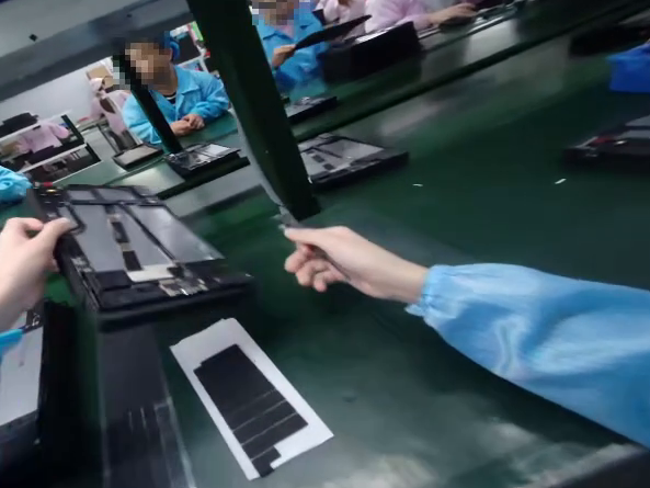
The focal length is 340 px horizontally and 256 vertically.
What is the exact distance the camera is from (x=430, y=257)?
18.45 inches

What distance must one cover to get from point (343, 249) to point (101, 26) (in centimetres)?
86.1

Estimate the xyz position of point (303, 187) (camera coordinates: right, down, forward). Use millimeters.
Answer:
(-25, -99, 491)

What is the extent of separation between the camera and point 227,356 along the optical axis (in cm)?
35.1

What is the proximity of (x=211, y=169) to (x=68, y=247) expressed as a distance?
0.613 meters

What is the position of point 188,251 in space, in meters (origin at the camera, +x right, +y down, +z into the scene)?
(-0.121, 0.013, 0.315)

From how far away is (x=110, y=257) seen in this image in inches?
9.79

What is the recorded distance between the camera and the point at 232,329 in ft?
1.226

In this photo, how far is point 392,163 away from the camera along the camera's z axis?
62.5 cm

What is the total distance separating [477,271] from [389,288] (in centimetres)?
5.8

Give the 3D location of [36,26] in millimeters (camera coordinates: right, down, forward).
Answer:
(-256, -283, 229)

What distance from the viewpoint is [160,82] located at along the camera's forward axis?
3.665ft

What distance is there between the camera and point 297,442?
0.289 meters

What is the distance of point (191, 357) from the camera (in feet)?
1.135

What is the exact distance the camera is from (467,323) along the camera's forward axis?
0.953ft
